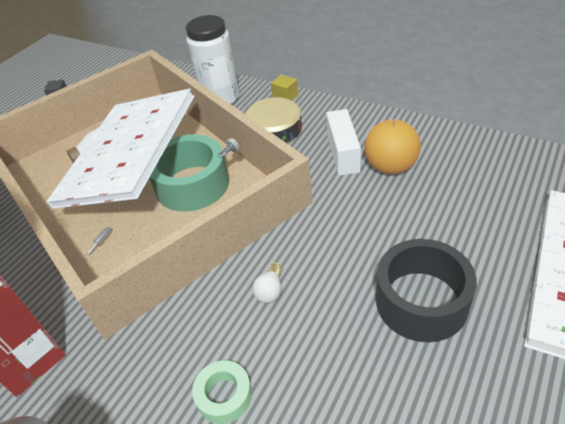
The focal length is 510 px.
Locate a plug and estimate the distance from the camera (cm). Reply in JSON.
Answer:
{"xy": [100, 238], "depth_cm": 64.1}

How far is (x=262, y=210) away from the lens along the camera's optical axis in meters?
0.607

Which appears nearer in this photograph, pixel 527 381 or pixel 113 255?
pixel 527 381

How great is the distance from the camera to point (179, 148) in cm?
70.8

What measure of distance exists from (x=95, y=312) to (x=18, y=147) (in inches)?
15.35

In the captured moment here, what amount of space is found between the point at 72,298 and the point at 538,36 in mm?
2559

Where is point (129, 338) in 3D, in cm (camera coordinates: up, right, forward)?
(-13.7, -16.6, 54.9)

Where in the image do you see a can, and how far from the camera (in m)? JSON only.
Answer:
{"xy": [277, 117], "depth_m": 0.747}

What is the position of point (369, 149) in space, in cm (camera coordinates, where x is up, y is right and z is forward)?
(8.1, 11.3, 66.2)

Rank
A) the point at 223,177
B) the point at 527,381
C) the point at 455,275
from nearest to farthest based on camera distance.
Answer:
the point at 527,381 → the point at 455,275 → the point at 223,177

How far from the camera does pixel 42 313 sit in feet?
1.916

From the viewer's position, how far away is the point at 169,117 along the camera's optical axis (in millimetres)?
671

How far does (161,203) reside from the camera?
0.684 m

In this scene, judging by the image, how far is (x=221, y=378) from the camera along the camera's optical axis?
502 millimetres

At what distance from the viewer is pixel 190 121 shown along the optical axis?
816 mm

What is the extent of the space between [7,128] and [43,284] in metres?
0.280

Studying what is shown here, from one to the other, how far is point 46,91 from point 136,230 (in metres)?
0.394

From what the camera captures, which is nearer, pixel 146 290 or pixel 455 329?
pixel 455 329

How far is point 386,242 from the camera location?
1.993ft
